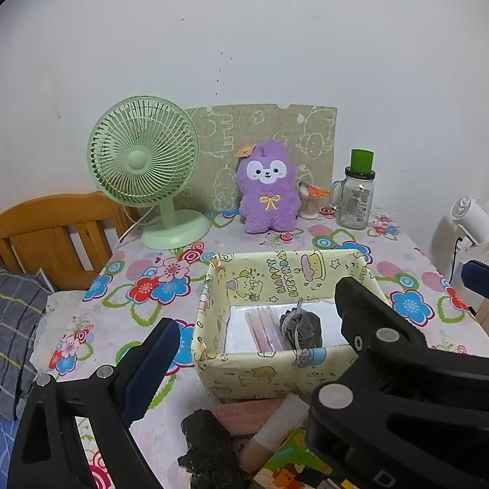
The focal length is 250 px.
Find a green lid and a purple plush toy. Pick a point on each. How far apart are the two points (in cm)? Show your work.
Green lid: pixel (362, 161), depth ≈ 49.1 cm
Purple plush toy: pixel (267, 192), depth ≈ 52.6 cm
Gap across the image ≈ 22.0 cm
Depth gap = 52.6 - 49.1 = 3.5 cm
Straight-line distance = √(gap across the image² + depth gap²) = √(22.0² + 3.5²) = 22.3 cm
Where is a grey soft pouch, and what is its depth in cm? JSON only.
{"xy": [303, 329], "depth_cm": 25.9}
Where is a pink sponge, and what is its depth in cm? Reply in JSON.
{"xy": [247, 413], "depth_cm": 22.0}
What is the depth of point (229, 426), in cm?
20.7
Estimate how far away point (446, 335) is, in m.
0.297
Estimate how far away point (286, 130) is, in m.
0.568
